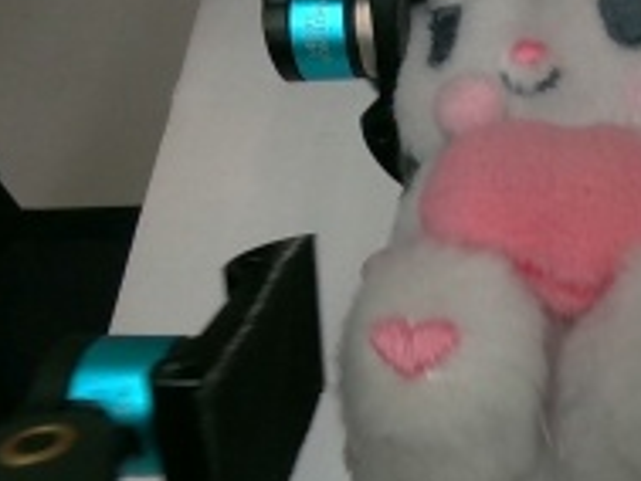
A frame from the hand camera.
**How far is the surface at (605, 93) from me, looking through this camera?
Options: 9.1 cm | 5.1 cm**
9.1 cm

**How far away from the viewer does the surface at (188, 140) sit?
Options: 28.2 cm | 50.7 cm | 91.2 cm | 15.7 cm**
28.2 cm

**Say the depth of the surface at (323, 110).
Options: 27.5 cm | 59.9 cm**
27.5 cm

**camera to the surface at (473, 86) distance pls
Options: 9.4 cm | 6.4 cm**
9.4 cm

